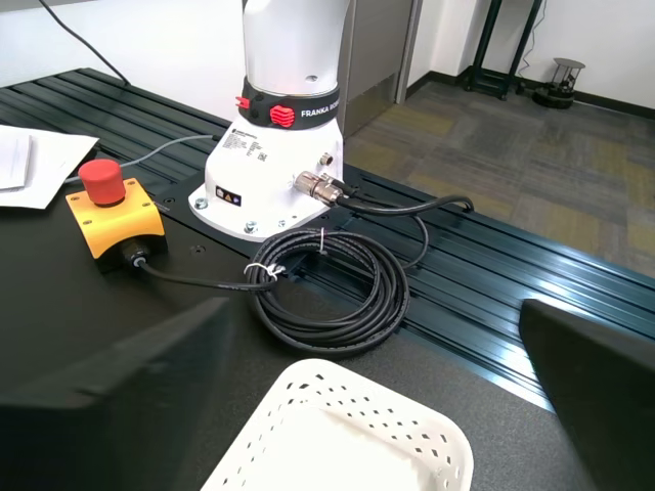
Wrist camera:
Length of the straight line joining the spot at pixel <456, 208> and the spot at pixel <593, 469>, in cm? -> Roughly 51.7cm
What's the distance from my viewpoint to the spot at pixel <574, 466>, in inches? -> Roughly 12.1in
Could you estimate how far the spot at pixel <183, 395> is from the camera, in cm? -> Roughly 8.1cm
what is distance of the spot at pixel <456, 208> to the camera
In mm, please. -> Roughly 574mm
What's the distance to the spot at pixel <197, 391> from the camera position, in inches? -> Roughly 3.4in
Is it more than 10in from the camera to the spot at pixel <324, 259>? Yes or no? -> Yes
